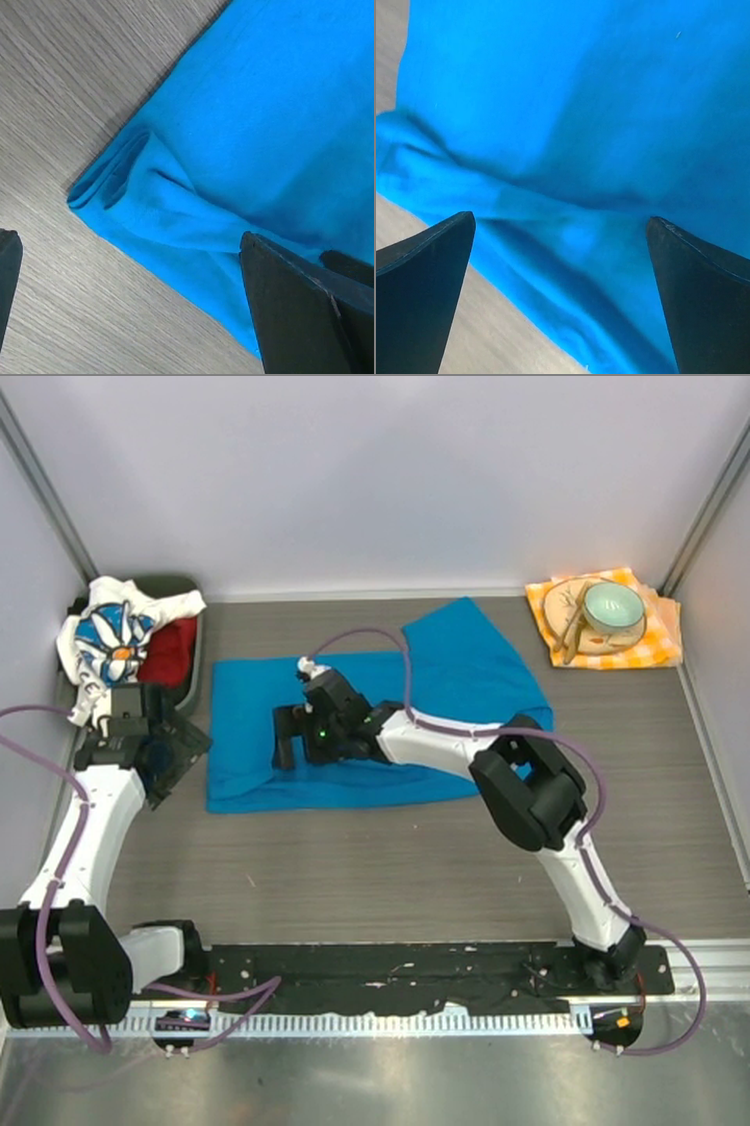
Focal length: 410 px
Q: hand lined up w/ the blue t-shirt at <304, 94> to within 50 mm? Reply YES or NO.
A: NO
Q: Along the gripper's forward direction, how far do the fingertips have left to the blue t-shirt at <304, 94>, in mm?
A: 144 mm
